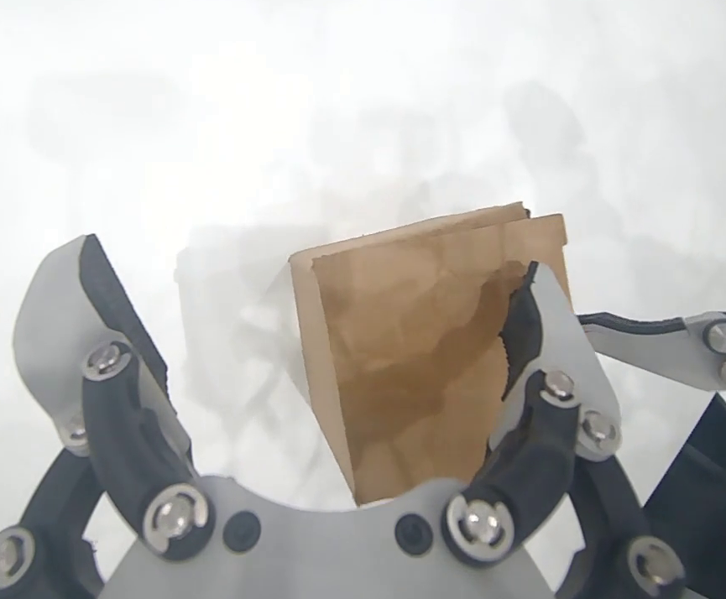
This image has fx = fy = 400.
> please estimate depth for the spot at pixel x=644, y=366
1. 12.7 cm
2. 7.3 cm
1. 12.7 cm
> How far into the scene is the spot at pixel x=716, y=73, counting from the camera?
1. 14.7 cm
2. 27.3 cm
2. 27.3 cm
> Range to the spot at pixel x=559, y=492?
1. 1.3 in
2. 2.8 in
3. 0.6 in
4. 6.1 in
2. 2.8 in
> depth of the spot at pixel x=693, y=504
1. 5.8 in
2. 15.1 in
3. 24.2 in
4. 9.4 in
3. 24.2 in
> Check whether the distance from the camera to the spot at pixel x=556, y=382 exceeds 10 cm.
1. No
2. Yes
1. No
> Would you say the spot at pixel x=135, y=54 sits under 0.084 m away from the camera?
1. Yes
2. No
2. No
